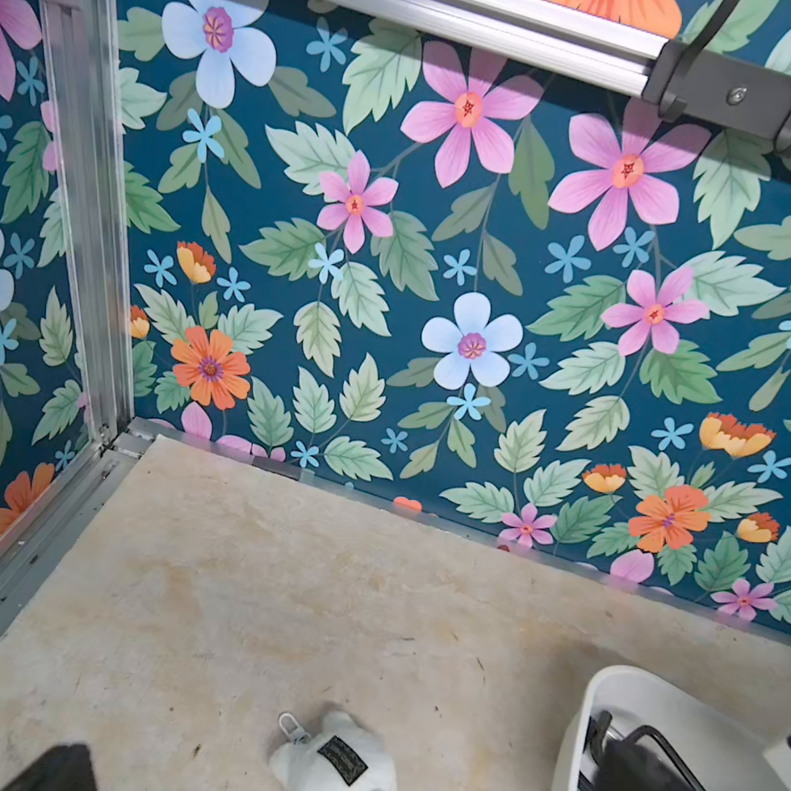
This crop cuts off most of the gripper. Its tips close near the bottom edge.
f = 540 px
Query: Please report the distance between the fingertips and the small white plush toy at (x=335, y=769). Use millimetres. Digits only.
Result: 278
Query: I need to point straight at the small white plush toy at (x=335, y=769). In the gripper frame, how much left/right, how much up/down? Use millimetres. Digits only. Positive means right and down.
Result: [-14, 226]
